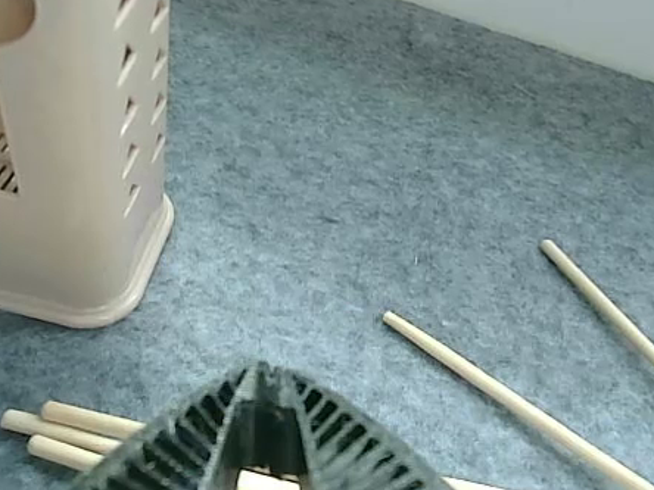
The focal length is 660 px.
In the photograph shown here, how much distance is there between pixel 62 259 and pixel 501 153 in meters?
0.220

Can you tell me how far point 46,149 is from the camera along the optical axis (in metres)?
0.171

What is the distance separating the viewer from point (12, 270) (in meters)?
0.208

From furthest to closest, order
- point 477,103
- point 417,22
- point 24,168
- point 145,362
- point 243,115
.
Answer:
1. point 417,22
2. point 477,103
3. point 243,115
4. point 145,362
5. point 24,168

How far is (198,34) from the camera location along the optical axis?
359 mm

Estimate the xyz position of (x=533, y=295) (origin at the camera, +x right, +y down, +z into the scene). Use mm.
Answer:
(84, 20, 272)

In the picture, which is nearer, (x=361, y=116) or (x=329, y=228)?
(x=329, y=228)

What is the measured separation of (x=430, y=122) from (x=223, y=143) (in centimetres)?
11.0

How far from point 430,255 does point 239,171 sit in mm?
90

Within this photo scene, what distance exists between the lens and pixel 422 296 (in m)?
0.260

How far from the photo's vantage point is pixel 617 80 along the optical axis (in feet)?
1.341

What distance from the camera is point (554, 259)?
28.7 centimetres

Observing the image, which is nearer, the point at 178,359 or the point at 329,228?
the point at 178,359

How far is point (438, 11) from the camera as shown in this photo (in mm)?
434

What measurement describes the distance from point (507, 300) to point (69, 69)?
0.184m

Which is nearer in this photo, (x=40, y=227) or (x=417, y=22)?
(x=40, y=227)

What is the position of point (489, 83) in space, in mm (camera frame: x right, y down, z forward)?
(92, -92, 380)

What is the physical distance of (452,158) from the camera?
32.6 cm

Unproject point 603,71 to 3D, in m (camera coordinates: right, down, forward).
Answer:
(0.169, -0.106, 0.413)

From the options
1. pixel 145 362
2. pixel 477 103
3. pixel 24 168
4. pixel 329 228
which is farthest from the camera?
pixel 477 103

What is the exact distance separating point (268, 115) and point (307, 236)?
0.080 m

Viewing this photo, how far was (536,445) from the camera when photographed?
224mm

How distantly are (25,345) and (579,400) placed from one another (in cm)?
19.1
